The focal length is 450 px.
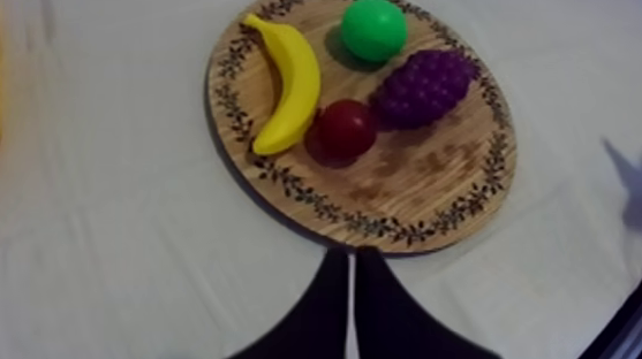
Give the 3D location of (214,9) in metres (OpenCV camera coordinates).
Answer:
(-0.119, -0.188, 0.460)

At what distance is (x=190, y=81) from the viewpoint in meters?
0.408

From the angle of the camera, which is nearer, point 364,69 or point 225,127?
point 225,127

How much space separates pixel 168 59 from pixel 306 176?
0.186 m

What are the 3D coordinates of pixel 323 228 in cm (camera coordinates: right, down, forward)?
(0.2, 3.9, 35.6)

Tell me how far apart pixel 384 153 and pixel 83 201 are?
0.273 meters

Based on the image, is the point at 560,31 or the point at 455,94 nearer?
the point at 455,94

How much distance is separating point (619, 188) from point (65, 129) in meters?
0.629

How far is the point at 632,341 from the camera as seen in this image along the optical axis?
1.245 feet

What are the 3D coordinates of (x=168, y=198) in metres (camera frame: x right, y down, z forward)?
(-0.123, 0.015, 0.347)

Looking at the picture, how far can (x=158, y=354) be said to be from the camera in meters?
0.287

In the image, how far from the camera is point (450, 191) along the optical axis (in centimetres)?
40.6

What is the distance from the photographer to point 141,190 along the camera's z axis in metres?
0.345

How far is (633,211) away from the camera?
46.9 centimetres

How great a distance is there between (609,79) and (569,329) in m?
0.443

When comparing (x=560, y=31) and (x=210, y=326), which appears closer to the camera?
(x=210, y=326)

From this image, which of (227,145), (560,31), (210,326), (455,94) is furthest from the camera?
(560,31)

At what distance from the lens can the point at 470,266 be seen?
0.380 meters

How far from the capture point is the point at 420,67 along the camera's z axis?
41.4 centimetres

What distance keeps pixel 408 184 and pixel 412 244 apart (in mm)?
63

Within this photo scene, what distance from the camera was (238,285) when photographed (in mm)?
327

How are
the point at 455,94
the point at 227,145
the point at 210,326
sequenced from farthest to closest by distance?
the point at 455,94
the point at 227,145
the point at 210,326

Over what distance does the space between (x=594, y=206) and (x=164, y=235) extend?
1.502 feet
